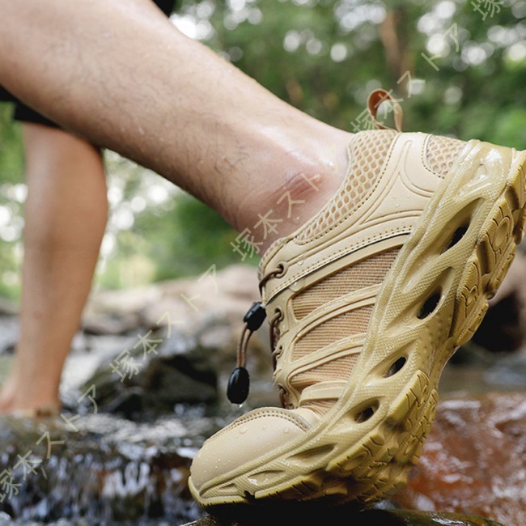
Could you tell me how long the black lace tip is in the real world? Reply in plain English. The longest side of the black lace tip is approximately 2.2 cm.
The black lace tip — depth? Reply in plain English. Seen from the camera, the black lace tip lies at a depth of 56.9 cm.
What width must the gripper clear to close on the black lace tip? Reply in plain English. The black lace tip is approximately 1.2 cm in width.
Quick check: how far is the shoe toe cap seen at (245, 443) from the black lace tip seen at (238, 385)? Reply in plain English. The shoe toe cap seen at (245, 443) and the black lace tip seen at (238, 385) sit about 4.5 cm from each other.
